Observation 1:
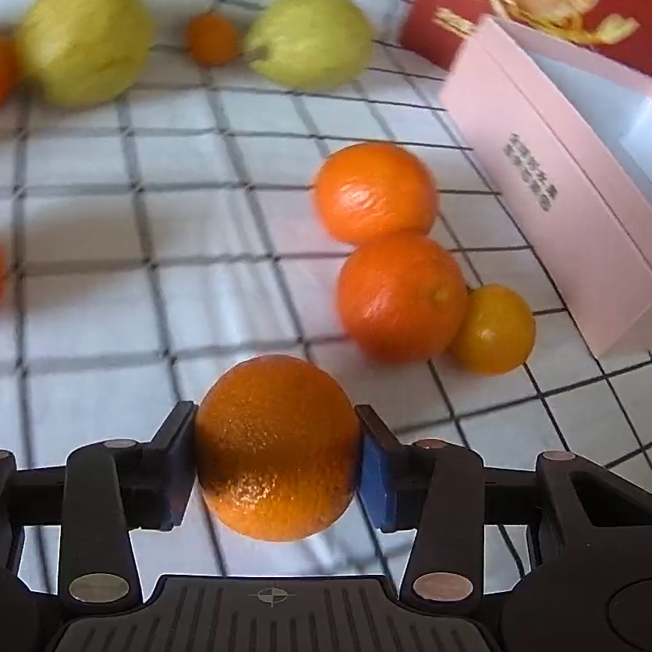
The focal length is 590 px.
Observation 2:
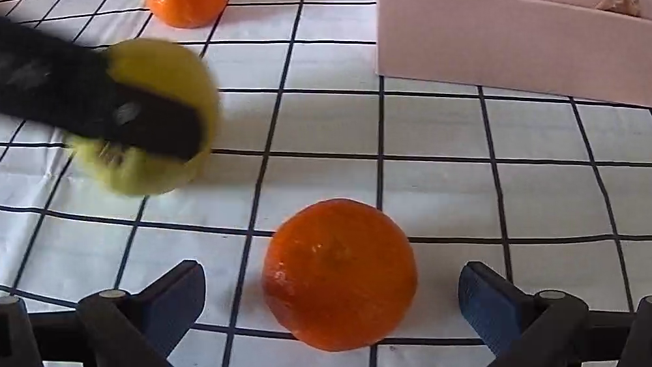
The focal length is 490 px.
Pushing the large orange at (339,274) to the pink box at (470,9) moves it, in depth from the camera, farther
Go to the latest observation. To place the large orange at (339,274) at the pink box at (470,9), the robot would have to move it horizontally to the right in the image.
